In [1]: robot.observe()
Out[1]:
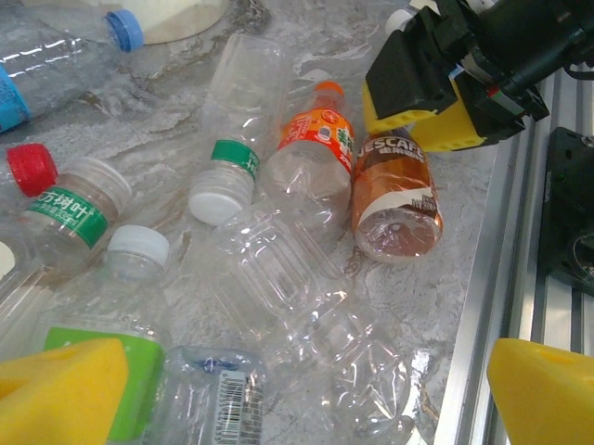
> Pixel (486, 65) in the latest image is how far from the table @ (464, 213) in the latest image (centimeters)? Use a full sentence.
The distance of the table @ (464, 213) in the latest image from pixel (486, 65) in the latest image is about 14.1 centimetres.
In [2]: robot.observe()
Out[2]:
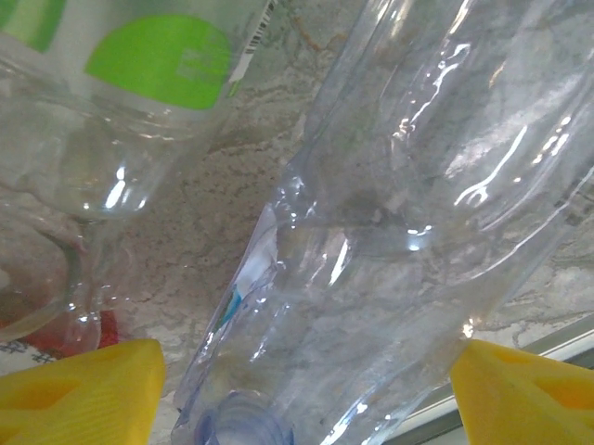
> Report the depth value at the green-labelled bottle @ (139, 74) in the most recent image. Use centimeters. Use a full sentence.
The image puts the green-labelled bottle @ (139, 74) in the most recent image at a depth of 5.0 centimetres.
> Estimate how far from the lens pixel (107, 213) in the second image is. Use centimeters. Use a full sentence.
Looking through the camera, pixel (107, 213) in the second image is about 6.4 centimetres away.
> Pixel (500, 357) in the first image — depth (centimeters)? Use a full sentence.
The distance between the lens and pixel (500, 357) in the first image is 8.8 centimetres.
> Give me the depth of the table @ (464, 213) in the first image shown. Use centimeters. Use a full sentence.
Along the camera's viewing axis, the table @ (464, 213) in the first image shown is 31.3 centimetres out.
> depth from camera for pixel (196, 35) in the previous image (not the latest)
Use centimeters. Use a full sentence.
The image puts pixel (196, 35) in the previous image (not the latest) at a depth of 38.7 centimetres.
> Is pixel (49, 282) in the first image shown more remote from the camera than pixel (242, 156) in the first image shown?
no
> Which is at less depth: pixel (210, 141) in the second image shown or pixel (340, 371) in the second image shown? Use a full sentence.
In the depth comparison of pixel (210, 141) in the second image shown and pixel (340, 371) in the second image shown, the closer one is pixel (210, 141) in the second image shown.
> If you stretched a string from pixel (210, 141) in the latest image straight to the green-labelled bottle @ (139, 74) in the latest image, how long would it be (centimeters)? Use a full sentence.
The direct distance between pixel (210, 141) in the latest image and the green-labelled bottle @ (139, 74) in the latest image works out to 5.7 centimetres.
